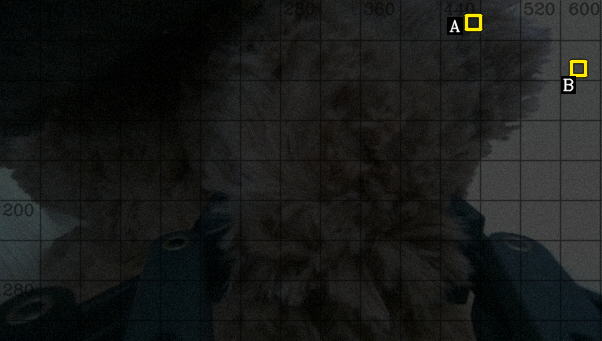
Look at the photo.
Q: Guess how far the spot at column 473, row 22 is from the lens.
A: I'd say 82 mm.
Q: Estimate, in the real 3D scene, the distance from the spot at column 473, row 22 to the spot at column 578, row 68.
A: Just about 218 mm.
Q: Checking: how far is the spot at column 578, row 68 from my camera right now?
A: I'd say 227 mm.
